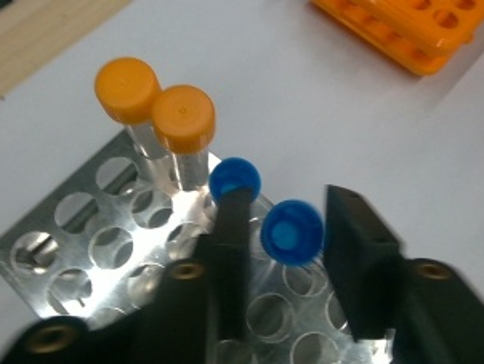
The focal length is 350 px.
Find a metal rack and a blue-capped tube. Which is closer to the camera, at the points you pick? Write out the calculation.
Metal rack: at (116, 241), depth ≈ 15.0 cm
Blue-capped tube: at (290, 233), depth ≈ 8.5 cm
Comparison: 8.5 < 15.0
Answer: blue-capped tube
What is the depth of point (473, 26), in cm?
23.2
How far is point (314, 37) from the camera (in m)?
0.28
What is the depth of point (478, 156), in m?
0.25
